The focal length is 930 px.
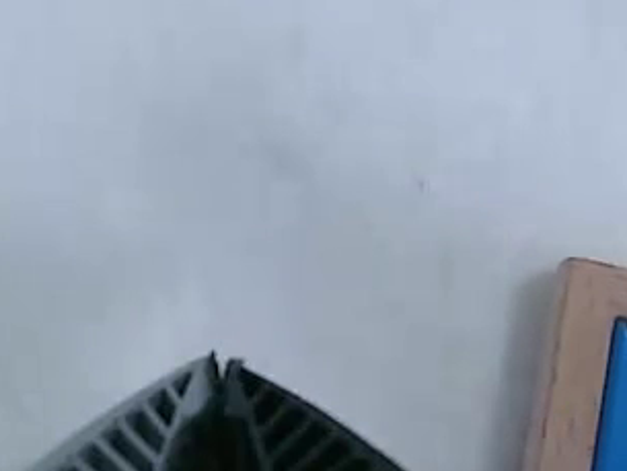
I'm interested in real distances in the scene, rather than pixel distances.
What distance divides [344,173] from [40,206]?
0.181 feet

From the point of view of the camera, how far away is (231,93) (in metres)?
0.171

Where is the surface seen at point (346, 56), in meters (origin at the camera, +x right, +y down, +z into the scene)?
(0.006, -0.033, 0.174)

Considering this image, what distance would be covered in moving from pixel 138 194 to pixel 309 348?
4.1cm

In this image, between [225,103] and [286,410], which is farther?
[225,103]

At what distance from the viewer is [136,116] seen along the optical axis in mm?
169

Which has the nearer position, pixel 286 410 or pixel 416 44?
pixel 286 410

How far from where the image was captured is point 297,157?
0.170 m

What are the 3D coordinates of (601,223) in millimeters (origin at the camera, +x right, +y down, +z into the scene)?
(52, -2, 173)

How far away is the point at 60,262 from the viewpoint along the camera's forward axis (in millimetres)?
164

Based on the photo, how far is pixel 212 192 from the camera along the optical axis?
168mm

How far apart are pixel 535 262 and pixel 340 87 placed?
4.7 cm

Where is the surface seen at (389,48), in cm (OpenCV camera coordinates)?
(1.4, -3.5, 17.5)

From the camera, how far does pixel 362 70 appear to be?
0.569 feet

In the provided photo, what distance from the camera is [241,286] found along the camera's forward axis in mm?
166

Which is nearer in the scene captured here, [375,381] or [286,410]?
[286,410]

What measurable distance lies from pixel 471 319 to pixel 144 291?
58 millimetres

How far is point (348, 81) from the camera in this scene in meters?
0.173

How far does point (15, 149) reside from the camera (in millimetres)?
166

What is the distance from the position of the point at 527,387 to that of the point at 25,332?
0.289 feet

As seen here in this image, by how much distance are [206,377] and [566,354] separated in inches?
2.64
